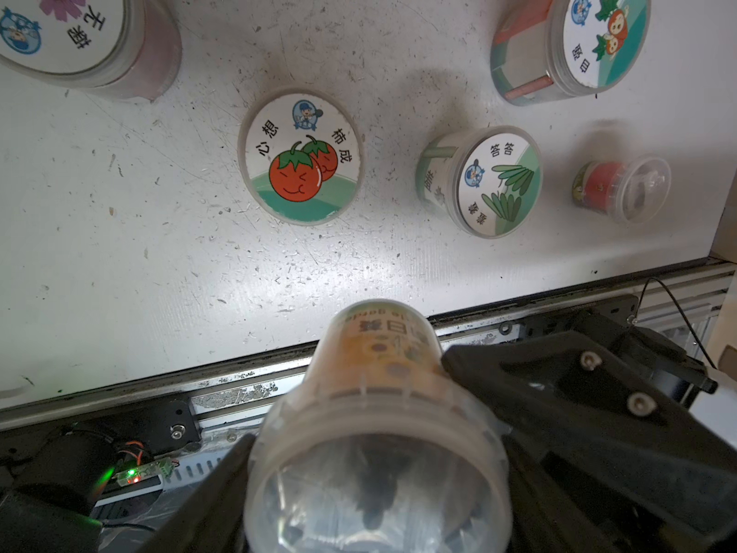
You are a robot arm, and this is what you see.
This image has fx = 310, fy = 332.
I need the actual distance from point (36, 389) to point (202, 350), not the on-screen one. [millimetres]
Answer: 144 mm
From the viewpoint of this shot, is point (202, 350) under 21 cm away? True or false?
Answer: False
